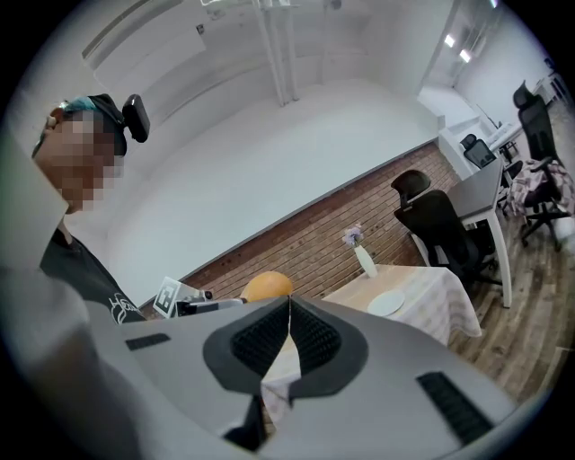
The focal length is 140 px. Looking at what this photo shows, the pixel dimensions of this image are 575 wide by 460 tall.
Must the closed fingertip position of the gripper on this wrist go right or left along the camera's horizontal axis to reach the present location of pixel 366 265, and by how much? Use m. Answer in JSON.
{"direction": "right", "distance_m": 0.481}

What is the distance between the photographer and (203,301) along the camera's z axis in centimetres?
21.1

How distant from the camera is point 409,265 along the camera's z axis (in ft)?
3.28

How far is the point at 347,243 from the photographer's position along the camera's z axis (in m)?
0.82

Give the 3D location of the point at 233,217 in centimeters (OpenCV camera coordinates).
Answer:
(-48.9, -10.1, 113.2)

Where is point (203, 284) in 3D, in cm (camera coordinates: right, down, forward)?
(-84.8, 54.5, 116.1)

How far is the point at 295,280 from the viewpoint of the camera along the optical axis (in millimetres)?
1095

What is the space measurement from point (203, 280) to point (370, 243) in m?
1.62

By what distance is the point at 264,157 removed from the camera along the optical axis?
1235 millimetres

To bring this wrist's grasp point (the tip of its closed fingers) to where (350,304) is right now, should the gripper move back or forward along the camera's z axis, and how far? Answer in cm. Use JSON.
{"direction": "forward", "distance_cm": 50.1}

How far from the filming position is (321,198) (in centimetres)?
112.5

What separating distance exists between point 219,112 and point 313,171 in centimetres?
158.4

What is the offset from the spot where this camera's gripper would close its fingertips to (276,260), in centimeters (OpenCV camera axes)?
(-10.4, 21.2, 104.1)

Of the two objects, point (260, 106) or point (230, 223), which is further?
point (260, 106)

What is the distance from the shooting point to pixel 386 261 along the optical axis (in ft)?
3.40

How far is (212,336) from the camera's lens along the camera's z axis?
4.7 cm

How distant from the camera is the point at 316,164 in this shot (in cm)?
115.8

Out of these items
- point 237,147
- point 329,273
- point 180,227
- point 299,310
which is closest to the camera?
point 299,310

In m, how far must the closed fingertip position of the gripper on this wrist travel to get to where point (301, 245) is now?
1.05

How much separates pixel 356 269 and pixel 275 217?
2.655 feet

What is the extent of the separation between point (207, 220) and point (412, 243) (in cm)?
197.3

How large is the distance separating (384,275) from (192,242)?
154.2cm

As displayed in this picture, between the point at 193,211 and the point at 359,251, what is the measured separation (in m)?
1.49

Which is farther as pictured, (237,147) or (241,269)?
(237,147)

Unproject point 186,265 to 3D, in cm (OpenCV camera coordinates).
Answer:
(-97.9, 34.5, 109.2)

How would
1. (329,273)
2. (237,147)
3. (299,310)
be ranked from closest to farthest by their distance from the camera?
(299,310), (329,273), (237,147)
